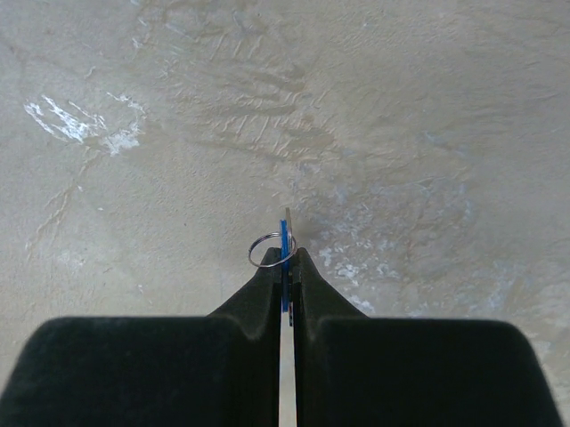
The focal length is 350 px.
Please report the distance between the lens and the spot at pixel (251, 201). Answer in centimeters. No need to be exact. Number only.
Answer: 16
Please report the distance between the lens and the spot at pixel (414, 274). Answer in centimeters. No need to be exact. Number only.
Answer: 18
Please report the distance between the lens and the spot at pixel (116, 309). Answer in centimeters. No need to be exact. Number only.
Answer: 17
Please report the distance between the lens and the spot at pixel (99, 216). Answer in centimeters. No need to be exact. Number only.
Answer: 16
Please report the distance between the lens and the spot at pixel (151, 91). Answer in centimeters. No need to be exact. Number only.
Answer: 14
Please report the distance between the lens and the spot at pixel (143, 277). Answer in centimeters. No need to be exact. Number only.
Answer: 17
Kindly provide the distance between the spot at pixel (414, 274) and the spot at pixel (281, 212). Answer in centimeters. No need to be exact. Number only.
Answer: 8
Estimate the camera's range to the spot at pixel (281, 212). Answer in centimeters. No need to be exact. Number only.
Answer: 16
